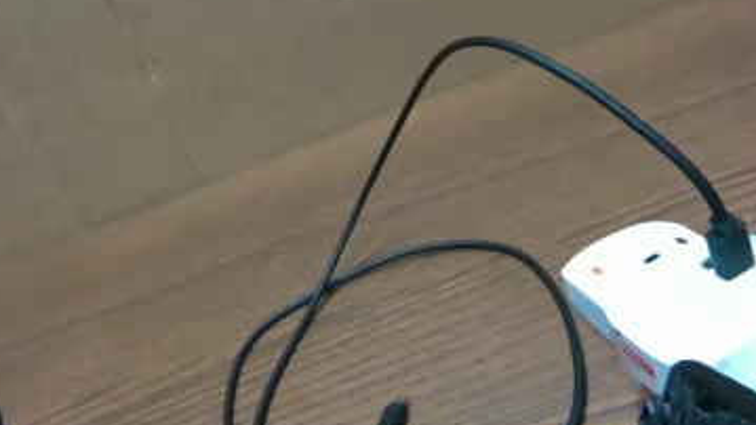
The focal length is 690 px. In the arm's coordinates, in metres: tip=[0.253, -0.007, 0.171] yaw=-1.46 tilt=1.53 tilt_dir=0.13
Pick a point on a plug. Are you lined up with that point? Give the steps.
Plug: at (731, 251)
Where the gripper would land, going straight down: below the image
Error right in the image ≈ 0.104 m
Error up in the image ≈ 0.130 m
Image right, in the arm's axes = (cos(yaw), sin(yaw)) = (cos(-1.46), sin(-1.46)) = (0.111, -0.994)
Image up, in the arm's axes = (-sin(yaw), cos(yaw)) = (0.994, 0.111)
Move = error right * image right + error up * image up = 0.104 * (0.111, -0.994) + 0.130 * (0.994, 0.111) = (0.141, -0.089) m
Goal = tip + move = (0.253, -0.007) + (0.141, -0.089) = (0.394, -0.096) m
Length of the move = sqrt(0.141^2 + (-0.089)^2) = 0.167 m
Lined up (within 0.02 m)? 0.167 >= 0.02, so no
